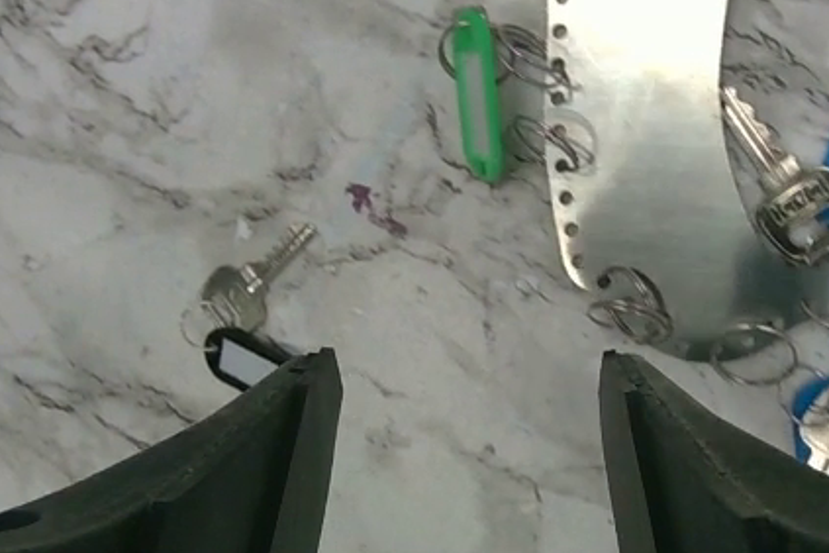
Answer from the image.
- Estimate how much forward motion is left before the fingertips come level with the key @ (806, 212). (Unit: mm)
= 67
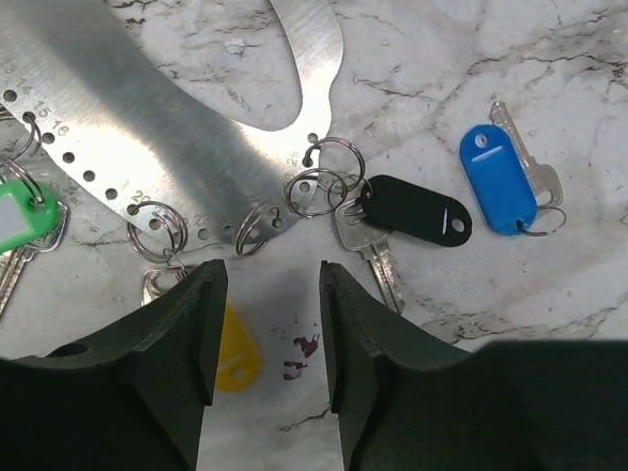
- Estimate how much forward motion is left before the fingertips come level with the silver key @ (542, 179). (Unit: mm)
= 48
